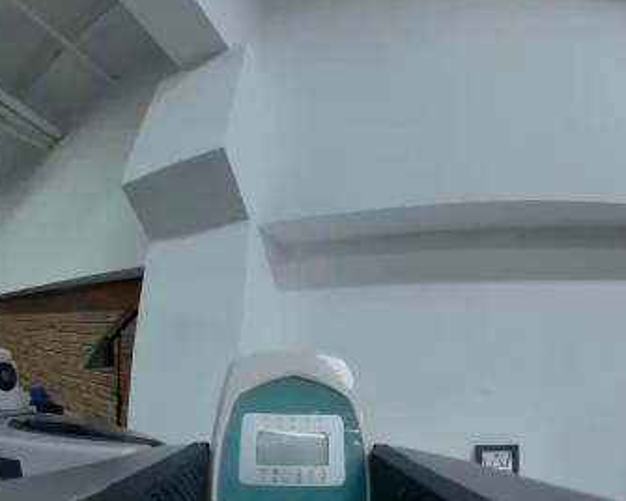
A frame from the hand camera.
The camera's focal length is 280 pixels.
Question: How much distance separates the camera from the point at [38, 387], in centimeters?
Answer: 107.2 centimeters

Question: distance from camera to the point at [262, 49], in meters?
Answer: 1.181 meters

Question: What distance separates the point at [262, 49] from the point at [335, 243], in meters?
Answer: 0.984 meters

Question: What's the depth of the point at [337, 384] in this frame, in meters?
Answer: 0.093 meters

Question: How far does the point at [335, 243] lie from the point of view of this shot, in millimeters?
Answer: 895 millimeters

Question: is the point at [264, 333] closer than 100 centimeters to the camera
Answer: yep

